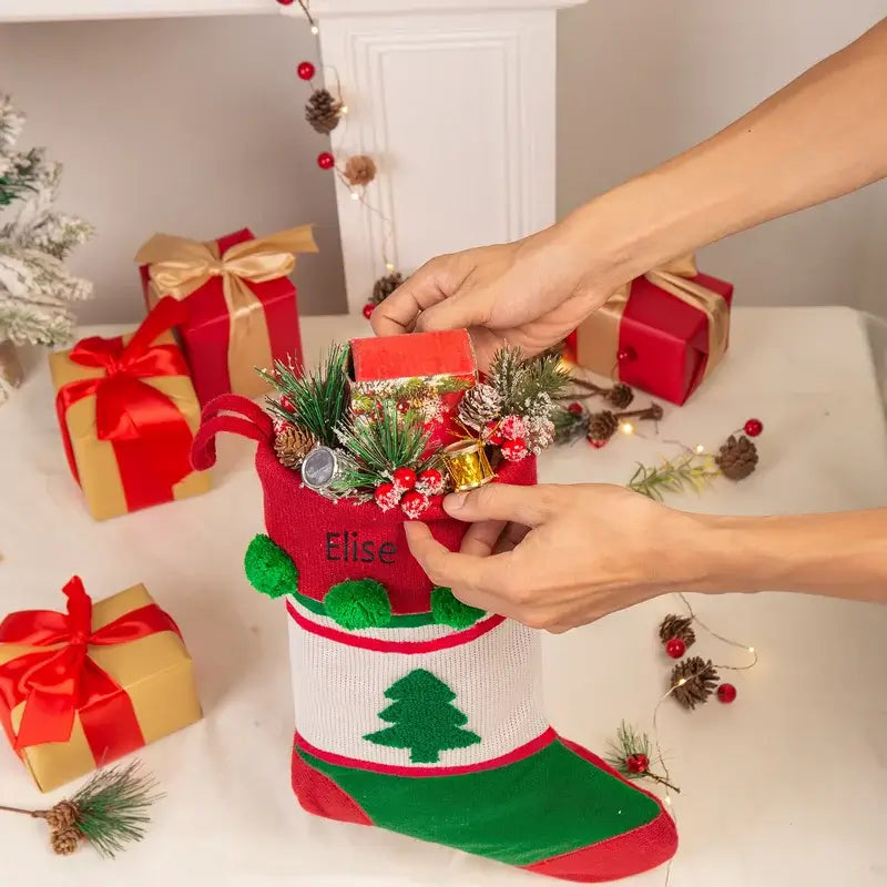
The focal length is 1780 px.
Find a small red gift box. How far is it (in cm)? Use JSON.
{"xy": [231, 303], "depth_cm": 142.4}
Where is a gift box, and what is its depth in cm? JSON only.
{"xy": [129, 416], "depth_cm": 133.2}
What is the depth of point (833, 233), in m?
1.705
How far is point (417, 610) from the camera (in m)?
1.111
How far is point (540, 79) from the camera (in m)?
1.412
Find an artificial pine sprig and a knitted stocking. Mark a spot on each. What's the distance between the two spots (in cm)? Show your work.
Artificial pine sprig: at (379, 449), depth ≈ 104.9 cm
Knitted stocking: at (428, 694), depth ≈ 112.7 cm
Offset across the image ≈ 15.8 cm
Depth offset = 112.7 − 104.9 = 7.8 cm
Total distance = √(offset across the image² + depth offset²) = √(15.8² + 7.8²) = 17.6 cm
